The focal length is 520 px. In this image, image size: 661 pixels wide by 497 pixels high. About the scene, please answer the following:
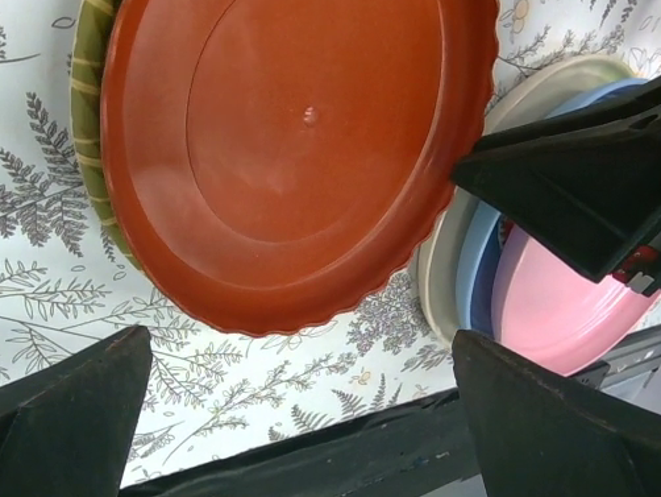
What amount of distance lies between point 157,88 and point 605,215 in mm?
179

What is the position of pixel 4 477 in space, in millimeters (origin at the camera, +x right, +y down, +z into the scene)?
(-50, 35, 74)

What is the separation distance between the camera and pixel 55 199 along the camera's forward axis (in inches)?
7.13

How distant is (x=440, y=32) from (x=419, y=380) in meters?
0.251

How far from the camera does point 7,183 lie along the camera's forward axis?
170 millimetres

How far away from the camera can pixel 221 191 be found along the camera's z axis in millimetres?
197

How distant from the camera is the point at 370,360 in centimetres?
33.9

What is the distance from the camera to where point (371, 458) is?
40.4 cm

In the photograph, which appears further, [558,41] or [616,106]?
[558,41]

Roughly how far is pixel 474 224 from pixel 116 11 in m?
0.209

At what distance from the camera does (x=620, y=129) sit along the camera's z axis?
0.199m

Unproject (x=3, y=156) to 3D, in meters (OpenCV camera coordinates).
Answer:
(-0.108, -0.030, 0.166)

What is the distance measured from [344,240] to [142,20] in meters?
0.129

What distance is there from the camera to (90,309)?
207 millimetres

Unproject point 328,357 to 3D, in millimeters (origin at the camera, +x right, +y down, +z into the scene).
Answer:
(-1, 67, 313)

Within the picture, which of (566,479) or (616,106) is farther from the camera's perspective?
(616,106)

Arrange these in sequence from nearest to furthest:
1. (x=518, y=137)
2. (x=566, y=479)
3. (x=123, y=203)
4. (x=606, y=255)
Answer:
(x=566, y=479) < (x=123, y=203) < (x=606, y=255) < (x=518, y=137)

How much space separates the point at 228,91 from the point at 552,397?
5.67 inches

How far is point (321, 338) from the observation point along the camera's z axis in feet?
0.988

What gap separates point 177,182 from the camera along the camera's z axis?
0.182 m

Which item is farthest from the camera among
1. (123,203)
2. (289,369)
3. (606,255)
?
(289,369)

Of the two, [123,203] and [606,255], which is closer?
[123,203]

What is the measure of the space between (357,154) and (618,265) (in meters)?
0.120
